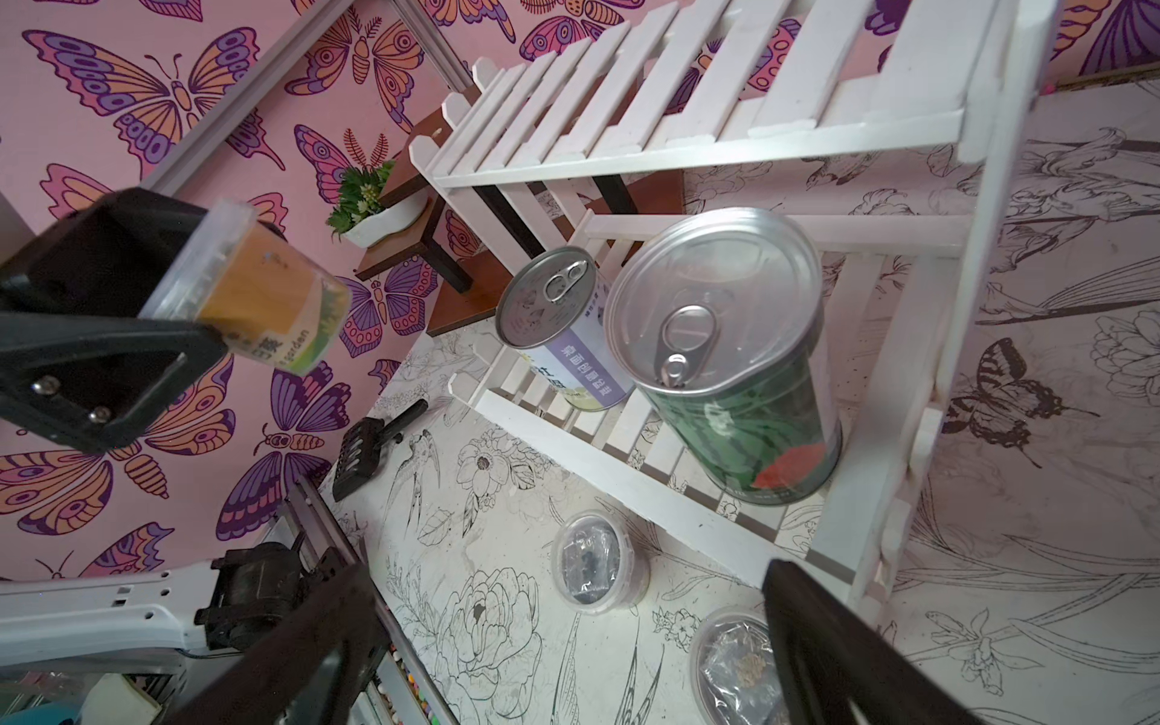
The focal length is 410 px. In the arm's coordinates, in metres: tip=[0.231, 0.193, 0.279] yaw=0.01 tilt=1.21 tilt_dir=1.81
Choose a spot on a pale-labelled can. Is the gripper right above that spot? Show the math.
Pale-labelled can: pixel (550, 313)
Spot straight below the gripper: (758, 664)
Offset right in the picture ≈ -0.049 m
Offset up in the picture ≈ 0.156 m
Picture right, in the arm's axes = (cos(yaw), sin(yaw)) = (cos(0.01), sin(0.01)) = (1.000, 0.010)
Picture up, in the arm's axes = (-sin(yaw), cos(yaw)) = (-0.010, 1.000)
Move = offset right × picture right + offset up × picture up = -0.049 × (1.000, 0.010) + 0.156 × (-0.010, 1.000) = (-0.051, 0.156) m
New position = tip + move = (0.231, 0.193) + (-0.051, 0.156) = (0.180, 0.349) m
Length of the move = √((-0.051)² + 0.156²) = 0.164 m
Lined up (within 0.02 m)? 0.164 ≥ 0.02, so no
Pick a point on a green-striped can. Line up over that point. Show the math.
Green-striped can: pixel (715, 303)
Spot straight below the gripper: (758, 664)
Offset right in the picture ≈ 0.046 m, after correcting for the viewing angle (in raw pixels, the point is left of the landing spot)
Offset up in the picture ≈ 0.084 m
Picture right, in the arm's axes = (cos(yaw), sin(yaw)) = (cos(0.01), sin(0.01)) = (1.000, 0.010)
Picture up, in the arm's axes = (-sin(yaw), cos(yaw)) = (-0.010, 1.000)
Move = offset right × picture right + offset up × picture up = 0.046 × (1.000, 0.010) + 0.084 × (-0.010, 1.000) = (0.045, 0.084) m
New position = tip + move = (0.231, 0.193) + (0.045, 0.084) = (0.276, 0.277) m
Length of the move = √(0.045² + 0.084²) = 0.095 m
Already lined up (within 0.02 m)? 0.095 ≥ 0.02, so no
